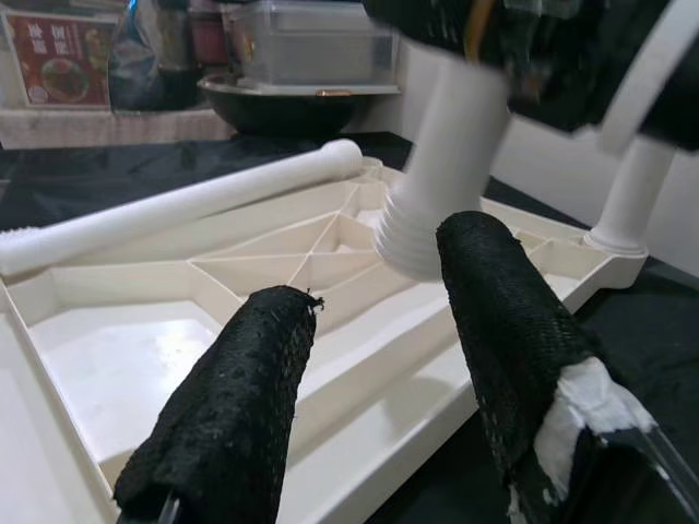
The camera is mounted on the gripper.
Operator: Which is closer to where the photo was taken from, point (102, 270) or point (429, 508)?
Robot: point (429, 508)
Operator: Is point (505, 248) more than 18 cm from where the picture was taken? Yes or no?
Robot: no
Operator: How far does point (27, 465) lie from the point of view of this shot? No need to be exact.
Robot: 20 cm
